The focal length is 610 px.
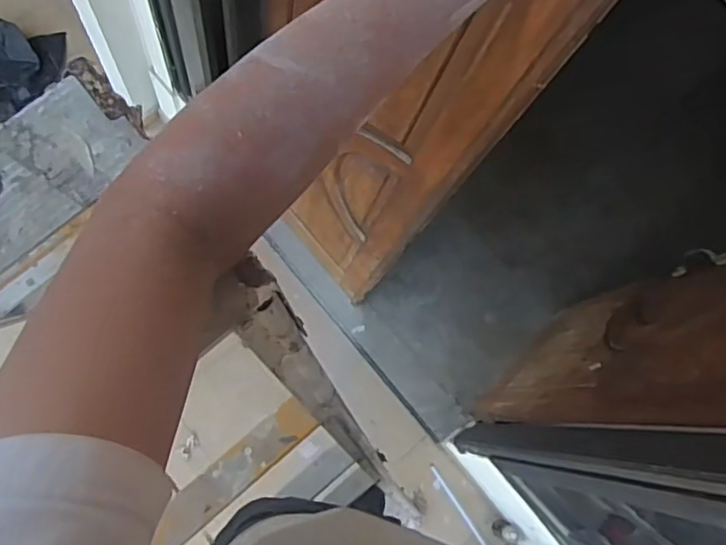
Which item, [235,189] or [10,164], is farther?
[10,164]

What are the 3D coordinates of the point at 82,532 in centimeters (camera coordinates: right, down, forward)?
(-9.1, 8.4, 19.0)

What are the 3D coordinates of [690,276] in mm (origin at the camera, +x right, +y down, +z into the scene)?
(956, 3, 2049)

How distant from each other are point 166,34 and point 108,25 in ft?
0.994

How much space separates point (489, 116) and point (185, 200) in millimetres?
912

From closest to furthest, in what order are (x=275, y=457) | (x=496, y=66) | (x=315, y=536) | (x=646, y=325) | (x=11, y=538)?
(x=11, y=538), (x=315, y=536), (x=275, y=457), (x=496, y=66), (x=646, y=325)

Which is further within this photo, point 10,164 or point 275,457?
point 275,457

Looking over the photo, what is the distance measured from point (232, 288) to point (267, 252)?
238.3 centimetres

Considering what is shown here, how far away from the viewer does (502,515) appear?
261.7cm

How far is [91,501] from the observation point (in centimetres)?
19.5

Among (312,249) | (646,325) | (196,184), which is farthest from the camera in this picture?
(312,249)

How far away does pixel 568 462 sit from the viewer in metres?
1.850

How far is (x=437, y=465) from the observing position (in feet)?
8.840

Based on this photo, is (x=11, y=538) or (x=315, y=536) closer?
(x=11, y=538)

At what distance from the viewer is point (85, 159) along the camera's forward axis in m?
0.352

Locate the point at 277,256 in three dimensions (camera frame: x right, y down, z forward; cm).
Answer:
(-40.6, -7.5, 275.2)

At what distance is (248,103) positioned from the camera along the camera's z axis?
0.293 m

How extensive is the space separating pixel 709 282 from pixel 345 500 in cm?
127.0

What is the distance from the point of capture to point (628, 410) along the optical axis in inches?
67.18

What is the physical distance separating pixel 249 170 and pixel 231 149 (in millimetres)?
14

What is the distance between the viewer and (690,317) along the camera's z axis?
70.18 inches

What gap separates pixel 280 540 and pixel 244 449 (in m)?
0.186

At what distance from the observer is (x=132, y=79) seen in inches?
97.02
